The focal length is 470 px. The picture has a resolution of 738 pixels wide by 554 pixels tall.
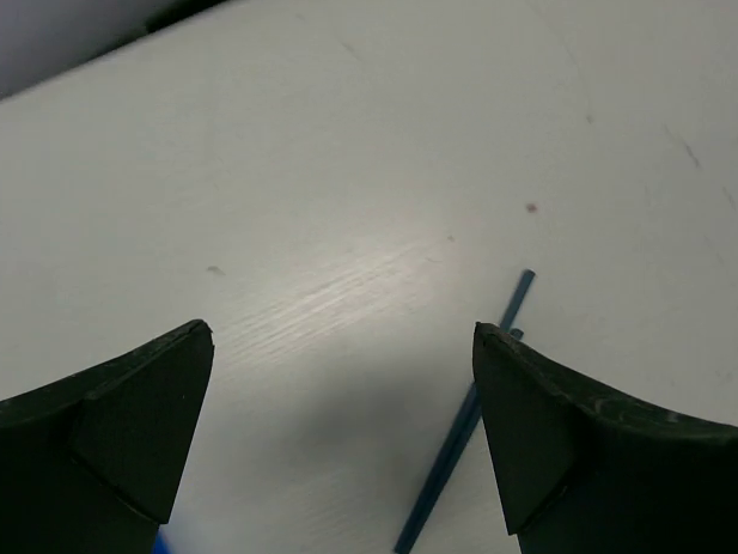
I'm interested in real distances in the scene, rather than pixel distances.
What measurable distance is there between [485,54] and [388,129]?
85 millimetres

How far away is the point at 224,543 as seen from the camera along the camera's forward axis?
275mm

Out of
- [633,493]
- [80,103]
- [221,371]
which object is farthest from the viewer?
[80,103]

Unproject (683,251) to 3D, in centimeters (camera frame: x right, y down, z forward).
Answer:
(19.9, -1.6, 29.9)

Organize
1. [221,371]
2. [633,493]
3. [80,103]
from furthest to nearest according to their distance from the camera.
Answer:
1. [80,103]
2. [221,371]
3. [633,493]

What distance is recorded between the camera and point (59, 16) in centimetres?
28.9

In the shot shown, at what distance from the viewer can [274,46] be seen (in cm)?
31.8

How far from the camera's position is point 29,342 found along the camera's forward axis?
0.291 metres

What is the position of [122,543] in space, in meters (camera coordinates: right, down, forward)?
(-0.051, 0.055, 0.094)

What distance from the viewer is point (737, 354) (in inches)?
11.46

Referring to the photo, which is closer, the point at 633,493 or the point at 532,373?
the point at 633,493

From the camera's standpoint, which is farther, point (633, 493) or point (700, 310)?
point (700, 310)

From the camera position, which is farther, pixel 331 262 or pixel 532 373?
pixel 331 262

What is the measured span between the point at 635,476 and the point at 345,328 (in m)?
0.236

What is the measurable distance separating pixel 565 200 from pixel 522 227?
34mm

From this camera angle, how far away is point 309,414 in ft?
0.937

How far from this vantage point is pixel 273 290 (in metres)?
0.296

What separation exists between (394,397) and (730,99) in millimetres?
294

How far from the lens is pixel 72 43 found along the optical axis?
0.310 metres

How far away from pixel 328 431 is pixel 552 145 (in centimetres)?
23.2

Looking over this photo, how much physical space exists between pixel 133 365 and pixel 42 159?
11.12 inches

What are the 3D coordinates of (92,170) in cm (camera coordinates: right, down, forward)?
(-18.4, -7.1, 30.6)

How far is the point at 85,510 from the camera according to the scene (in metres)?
0.081
